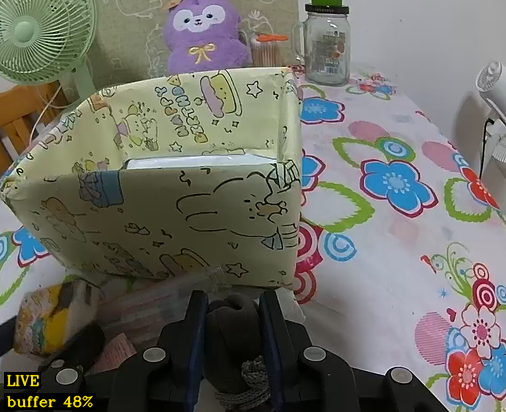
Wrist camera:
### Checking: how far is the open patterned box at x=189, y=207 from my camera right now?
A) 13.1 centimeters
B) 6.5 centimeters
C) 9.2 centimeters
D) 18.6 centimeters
A) 13.1 centimeters

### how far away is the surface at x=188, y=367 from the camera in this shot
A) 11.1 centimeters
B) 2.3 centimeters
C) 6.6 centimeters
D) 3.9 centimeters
C) 6.6 centimeters

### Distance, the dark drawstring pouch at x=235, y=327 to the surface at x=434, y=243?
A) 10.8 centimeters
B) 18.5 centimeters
B) 18.5 centimeters

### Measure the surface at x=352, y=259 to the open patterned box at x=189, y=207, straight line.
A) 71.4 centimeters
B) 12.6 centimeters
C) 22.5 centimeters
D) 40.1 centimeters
B) 12.6 centimeters

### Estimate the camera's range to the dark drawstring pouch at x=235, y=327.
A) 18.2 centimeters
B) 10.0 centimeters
B) 10.0 centimeters

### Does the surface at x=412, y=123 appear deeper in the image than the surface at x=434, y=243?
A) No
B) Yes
B) Yes

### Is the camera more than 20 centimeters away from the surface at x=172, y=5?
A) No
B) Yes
B) Yes

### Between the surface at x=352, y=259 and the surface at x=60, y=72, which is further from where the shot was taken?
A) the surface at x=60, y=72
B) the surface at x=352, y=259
A) the surface at x=60, y=72

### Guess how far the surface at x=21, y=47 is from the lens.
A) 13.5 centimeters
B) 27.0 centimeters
B) 27.0 centimeters

